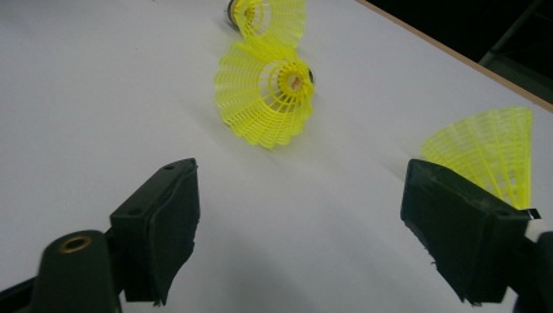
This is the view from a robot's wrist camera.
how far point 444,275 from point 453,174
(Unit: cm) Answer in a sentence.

Point 453,174 lies at a distance from point 444,275 of about 2.9 cm.

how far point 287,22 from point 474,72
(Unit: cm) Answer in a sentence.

Point 474,72 lies at a distance from point 287,22 of about 26.3 cm.

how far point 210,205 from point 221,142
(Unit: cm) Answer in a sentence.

Point 221,142 lies at a distance from point 210,205 of about 4.4 cm.

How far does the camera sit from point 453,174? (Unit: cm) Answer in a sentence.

Looking through the camera, point 453,174 is about 8.4 cm away.

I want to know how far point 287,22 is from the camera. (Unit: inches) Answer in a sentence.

Point 287,22 sits 9.7 in from the camera.

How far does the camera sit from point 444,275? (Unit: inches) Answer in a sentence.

The depth of point 444,275 is 3.1 in.

